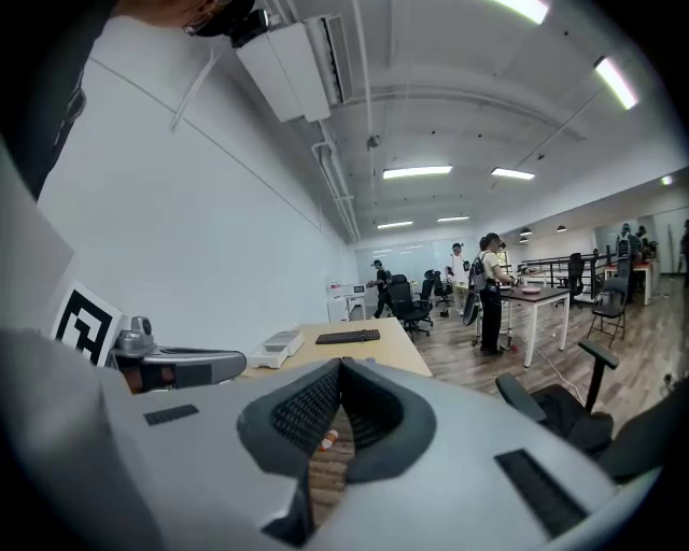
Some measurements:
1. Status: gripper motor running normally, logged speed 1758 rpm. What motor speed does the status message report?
The status message reports a motor speed of 1758 rpm.
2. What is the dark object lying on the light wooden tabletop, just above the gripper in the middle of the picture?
It is a keyboard.
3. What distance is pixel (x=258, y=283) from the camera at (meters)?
~1.1m
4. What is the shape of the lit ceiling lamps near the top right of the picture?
The lit ceiling lamps are long, narrow rectangles.
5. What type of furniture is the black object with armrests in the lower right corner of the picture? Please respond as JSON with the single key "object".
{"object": "chair"}
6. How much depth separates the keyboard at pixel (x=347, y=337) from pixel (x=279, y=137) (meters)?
~0.4m
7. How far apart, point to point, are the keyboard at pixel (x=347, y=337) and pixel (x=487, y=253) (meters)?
~1.8m
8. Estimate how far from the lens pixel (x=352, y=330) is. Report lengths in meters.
~1.3m
